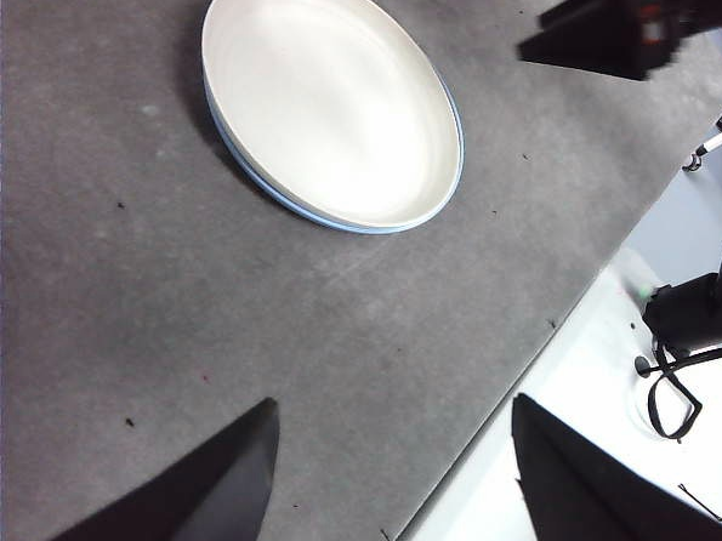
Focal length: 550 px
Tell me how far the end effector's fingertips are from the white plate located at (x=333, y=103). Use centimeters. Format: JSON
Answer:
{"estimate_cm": 33.9}
